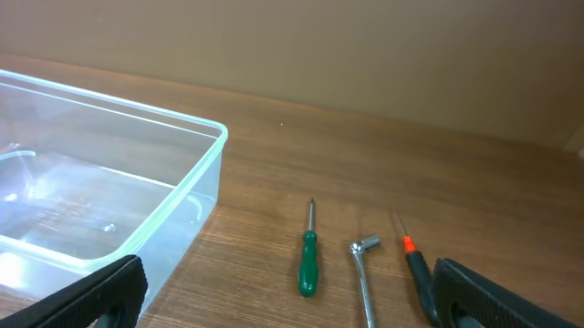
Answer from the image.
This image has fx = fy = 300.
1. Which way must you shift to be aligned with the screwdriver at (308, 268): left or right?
right
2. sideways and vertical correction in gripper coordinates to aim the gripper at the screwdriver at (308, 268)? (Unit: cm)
right by 1.7 cm, then down by 13.5 cm
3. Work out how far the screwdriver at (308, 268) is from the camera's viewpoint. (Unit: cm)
27.8 cm
